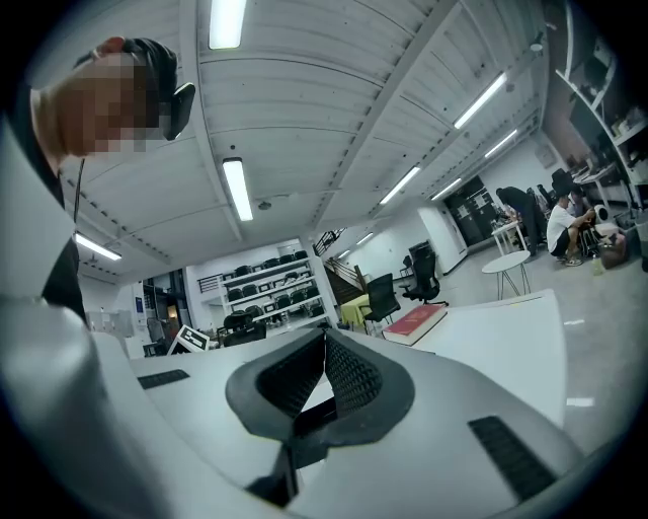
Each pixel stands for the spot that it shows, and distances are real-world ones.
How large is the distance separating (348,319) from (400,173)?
11.749ft

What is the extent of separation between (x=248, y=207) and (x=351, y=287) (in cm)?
445.6

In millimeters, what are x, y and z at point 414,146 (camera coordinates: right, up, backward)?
(1776, 2151, -2414)

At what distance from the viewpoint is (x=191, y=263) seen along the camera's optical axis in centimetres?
306.0

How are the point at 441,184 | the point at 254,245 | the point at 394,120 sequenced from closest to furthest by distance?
the point at 394,120 < the point at 254,245 < the point at 441,184

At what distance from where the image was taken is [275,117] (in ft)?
4.306

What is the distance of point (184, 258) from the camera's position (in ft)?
9.710

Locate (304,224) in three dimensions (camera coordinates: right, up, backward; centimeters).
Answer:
(-59.0, 83.7, -419.2)

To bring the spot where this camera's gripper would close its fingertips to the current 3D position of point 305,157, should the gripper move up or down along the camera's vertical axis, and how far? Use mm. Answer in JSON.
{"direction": "up", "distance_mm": 1508}

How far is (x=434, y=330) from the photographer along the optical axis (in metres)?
0.507

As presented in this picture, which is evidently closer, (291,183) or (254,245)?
(291,183)

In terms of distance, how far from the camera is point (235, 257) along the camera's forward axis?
5.709 meters

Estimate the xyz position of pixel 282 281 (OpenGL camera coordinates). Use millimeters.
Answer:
(-905, -572, -3166)

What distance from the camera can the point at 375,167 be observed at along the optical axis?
281.1 centimetres

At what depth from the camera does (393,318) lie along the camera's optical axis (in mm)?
2936

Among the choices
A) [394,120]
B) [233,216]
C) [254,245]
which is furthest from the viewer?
[254,245]

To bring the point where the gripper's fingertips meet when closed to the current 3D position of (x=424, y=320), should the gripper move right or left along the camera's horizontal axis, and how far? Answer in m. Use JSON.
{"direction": "right", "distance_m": 0.419}

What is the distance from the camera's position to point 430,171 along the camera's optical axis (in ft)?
11.488

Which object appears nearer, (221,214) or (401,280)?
(221,214)

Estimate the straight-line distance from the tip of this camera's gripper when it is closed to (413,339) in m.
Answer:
0.593

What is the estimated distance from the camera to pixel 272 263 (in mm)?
3296

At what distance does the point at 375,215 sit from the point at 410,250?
1715 millimetres

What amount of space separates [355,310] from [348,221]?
9.679 ft

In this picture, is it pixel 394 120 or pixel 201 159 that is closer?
pixel 201 159

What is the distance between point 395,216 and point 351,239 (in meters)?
1.796

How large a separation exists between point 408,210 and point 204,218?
5.568 metres

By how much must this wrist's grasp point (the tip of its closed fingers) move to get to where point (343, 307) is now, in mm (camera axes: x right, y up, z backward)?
(384, -1038, -2917)
